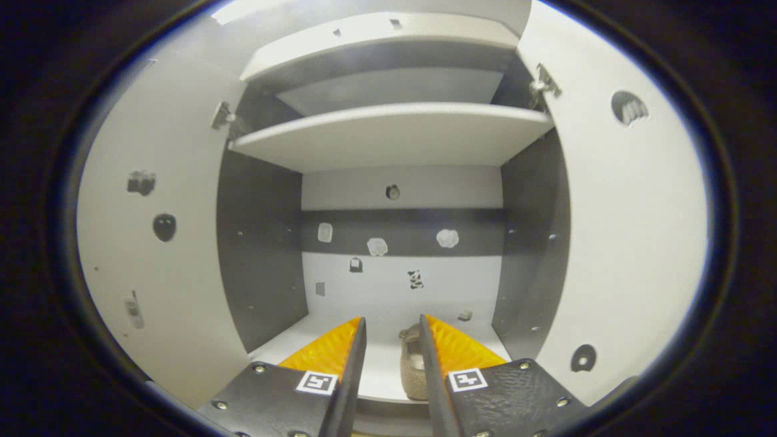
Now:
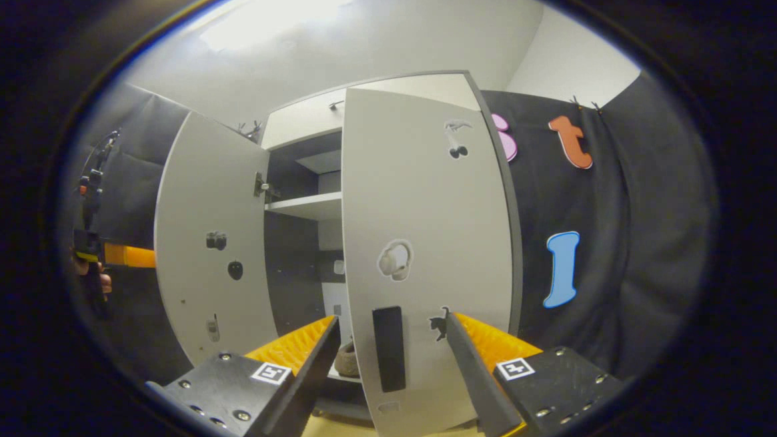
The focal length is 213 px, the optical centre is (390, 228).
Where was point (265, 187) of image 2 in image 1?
[231, 118]
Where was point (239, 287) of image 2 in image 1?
[170, 251]
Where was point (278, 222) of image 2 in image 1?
[245, 168]
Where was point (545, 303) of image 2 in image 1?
hidden
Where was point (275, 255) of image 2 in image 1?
[236, 211]
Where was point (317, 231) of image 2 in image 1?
[301, 186]
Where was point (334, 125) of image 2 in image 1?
[334, 42]
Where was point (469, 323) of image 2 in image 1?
moved
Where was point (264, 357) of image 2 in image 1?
on the gripper
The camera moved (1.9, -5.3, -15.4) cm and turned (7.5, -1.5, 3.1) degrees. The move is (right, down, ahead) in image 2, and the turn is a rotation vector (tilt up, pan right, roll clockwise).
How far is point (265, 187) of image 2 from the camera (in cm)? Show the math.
Same point in image 1: (231, 118)
Lens distortion: too large to triangulate
Estimated depth ≈ 41.9 cm
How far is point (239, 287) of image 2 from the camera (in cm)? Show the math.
Same point in image 1: (170, 251)
Lens distortion: too large to triangulate
Estimated depth ≈ 32.2 cm
